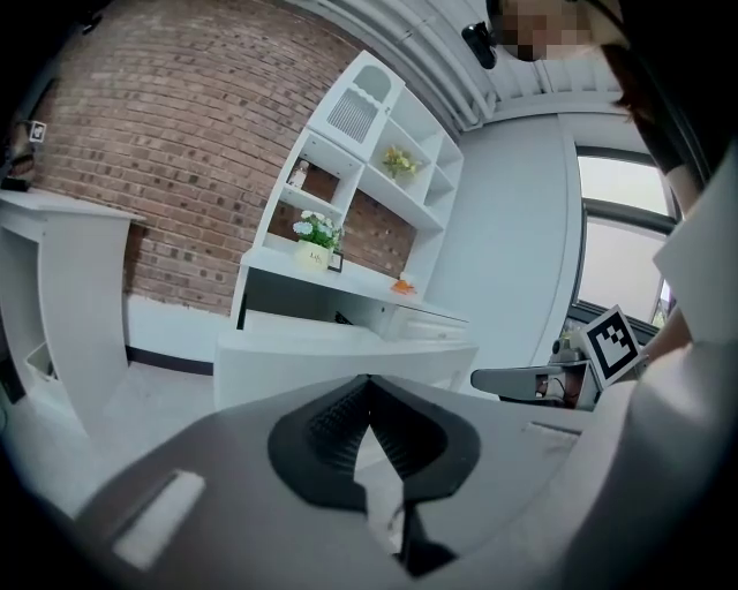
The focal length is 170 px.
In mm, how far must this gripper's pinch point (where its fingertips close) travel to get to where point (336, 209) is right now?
687

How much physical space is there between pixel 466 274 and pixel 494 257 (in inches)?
9.38

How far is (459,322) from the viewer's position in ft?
2.514

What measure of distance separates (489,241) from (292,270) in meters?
1.358

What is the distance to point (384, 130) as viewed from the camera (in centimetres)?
73.9

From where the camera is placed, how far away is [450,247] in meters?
1.346

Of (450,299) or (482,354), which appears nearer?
(482,354)

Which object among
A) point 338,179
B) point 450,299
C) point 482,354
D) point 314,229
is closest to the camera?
point 314,229

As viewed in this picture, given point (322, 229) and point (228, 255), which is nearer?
point (322, 229)

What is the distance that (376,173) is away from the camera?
722 mm

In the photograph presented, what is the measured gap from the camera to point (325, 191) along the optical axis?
0.886m

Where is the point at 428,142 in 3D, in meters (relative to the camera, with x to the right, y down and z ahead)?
(0.411, -1.034, 0.944)

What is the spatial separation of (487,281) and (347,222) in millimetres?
1031

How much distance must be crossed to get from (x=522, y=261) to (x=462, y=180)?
37.35 inches

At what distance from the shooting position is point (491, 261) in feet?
3.570

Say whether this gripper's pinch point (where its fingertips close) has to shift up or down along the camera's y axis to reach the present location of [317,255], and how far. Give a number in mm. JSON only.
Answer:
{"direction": "up", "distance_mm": 176}

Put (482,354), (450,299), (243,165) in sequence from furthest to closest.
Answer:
(450,299), (482,354), (243,165)

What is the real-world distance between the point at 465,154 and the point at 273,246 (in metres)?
1.942

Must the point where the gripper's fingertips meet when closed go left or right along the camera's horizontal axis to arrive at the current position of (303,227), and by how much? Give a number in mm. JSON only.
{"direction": "left", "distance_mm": 202}

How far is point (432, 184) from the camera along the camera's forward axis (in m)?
1.107

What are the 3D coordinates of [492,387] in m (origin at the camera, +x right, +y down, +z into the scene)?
(0.144, 0.111, 0.161)

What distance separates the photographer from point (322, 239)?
54.9cm

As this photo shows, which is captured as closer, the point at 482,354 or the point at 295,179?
the point at 295,179

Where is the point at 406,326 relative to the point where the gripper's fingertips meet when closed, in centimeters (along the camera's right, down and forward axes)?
(11.1, 5.5, 42.5)

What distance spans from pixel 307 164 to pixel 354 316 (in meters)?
0.711

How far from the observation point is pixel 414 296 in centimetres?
118.1

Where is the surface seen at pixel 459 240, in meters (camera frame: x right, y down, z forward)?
(0.741, -0.426, 1.296)
